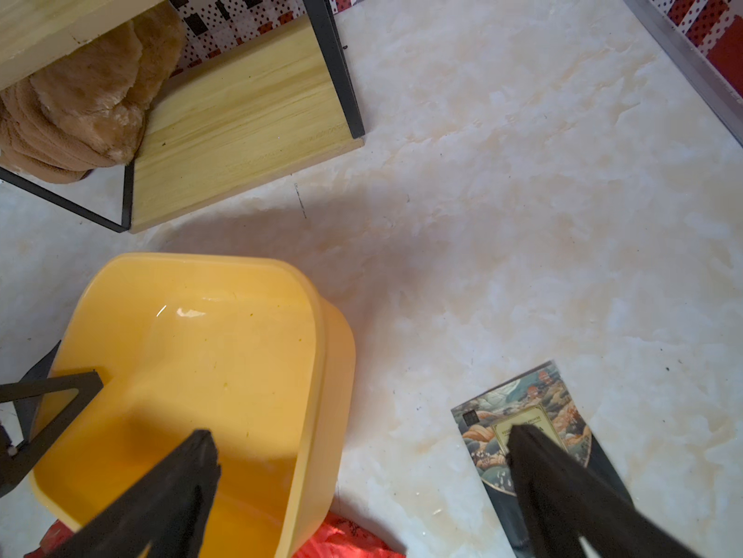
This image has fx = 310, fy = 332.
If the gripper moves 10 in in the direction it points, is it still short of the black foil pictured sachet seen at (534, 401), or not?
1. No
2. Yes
1
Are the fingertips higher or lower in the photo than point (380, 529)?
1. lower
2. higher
2
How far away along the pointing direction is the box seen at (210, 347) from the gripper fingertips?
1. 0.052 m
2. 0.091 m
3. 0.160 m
3
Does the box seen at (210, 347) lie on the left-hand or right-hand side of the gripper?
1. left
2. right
1
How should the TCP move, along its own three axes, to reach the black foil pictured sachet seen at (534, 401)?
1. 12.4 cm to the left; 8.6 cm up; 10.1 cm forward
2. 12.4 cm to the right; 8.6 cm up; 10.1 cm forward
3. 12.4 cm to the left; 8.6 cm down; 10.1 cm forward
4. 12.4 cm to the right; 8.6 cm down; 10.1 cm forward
4
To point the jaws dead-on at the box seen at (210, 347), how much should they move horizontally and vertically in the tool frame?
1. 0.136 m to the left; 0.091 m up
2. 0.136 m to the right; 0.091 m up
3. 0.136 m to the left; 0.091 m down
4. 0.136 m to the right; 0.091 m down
3
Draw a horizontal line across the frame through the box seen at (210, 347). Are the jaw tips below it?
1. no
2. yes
2
